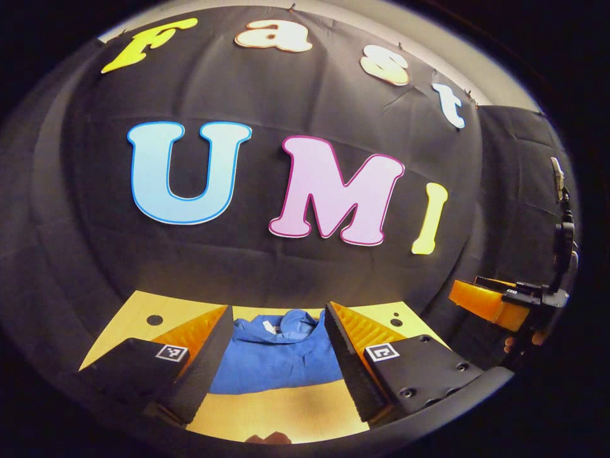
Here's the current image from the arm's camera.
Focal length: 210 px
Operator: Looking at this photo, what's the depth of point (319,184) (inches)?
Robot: approximately 22.5 inches
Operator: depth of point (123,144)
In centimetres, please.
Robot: approximately 37.5 centimetres
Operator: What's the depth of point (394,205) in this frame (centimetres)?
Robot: approximately 65.6 centimetres
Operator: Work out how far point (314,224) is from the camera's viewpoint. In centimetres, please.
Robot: approximately 61.5 centimetres
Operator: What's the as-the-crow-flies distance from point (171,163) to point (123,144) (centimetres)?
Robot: approximately 20.2 centimetres
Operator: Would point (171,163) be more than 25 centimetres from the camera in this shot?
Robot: yep
